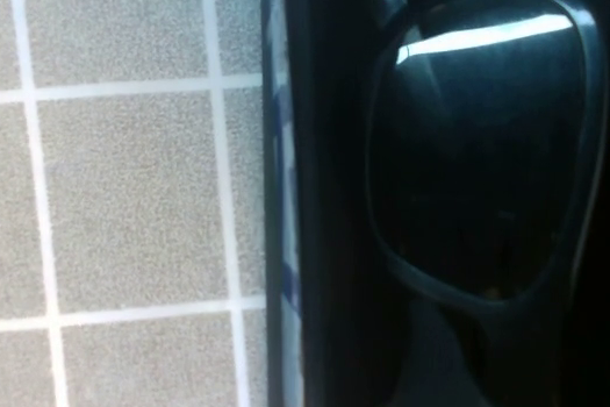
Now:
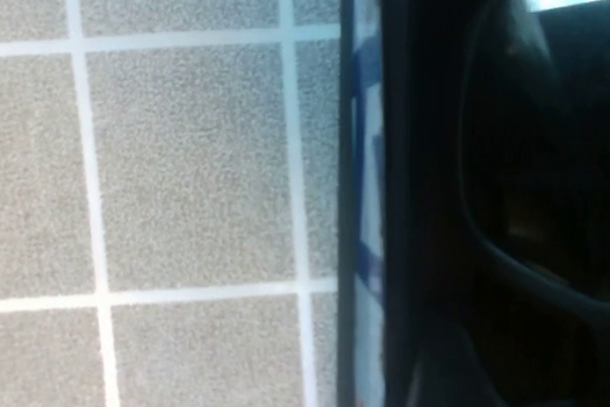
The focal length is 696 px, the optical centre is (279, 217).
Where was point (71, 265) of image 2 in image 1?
[24, 290]
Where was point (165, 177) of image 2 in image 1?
[109, 209]
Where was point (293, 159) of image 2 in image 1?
[223, 191]
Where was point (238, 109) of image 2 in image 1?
[174, 148]
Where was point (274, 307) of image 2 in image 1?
[210, 323]
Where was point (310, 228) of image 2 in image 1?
[240, 252]
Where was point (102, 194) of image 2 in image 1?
[53, 226]
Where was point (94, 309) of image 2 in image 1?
[46, 331]
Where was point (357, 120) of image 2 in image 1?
[278, 156]
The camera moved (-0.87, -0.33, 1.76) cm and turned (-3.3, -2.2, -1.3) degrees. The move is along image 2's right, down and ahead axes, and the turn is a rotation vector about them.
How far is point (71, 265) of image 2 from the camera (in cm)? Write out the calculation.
Match in image 1: (24, 290)
Lens distortion: small
Corrected for the turn = (24, 290) rotated by (3.3, 2.2, 1.3) degrees = (54, 244)
Shift in y = 244 − 265 = -21 px
Pixels from centre = 244 − 217 = 27 px
Depth = (focal length × move down − pixels from centre × move ahead) / shift = (696 × (-0.33) − 27 × 1.76) / (-21) = (-229.68 − 47.52) / (-21) = -277.2 / (-21) = 13.2 cm
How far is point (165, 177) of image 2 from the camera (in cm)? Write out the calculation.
Match in image 1: (109, 209)
Lens distortion: small
Corrected for the turn = (109, 209) rotated by (3.3, 2.2, 1.3) degrees = (137, 166)
Shift in x = 137 − 165 = -28 px
Pixels from centre = 137 − 279 = -142 px
Depth = (focal length × move right − pixels from centre × move ahead) / shift = (696 × (-0.87) − (-142) × 1.76) / (-28) = (-605.52 − (-249.92)) / (-28) = -355.6 / (-28) = 12.7 cm
